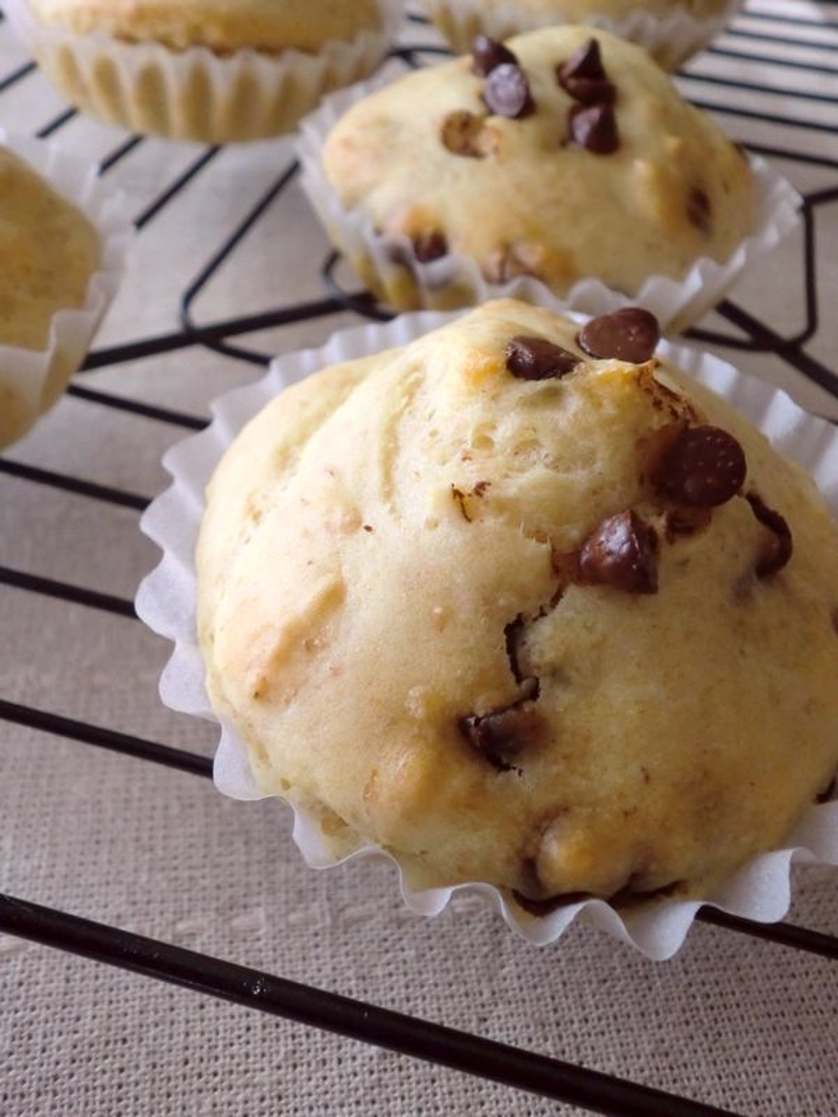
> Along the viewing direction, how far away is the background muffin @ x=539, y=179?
24.8 cm
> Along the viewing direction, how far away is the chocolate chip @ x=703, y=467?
18.8 cm
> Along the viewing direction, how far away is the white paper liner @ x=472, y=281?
24.9 cm
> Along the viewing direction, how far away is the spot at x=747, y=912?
18.7 cm
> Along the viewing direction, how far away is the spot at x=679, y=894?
18.9 cm
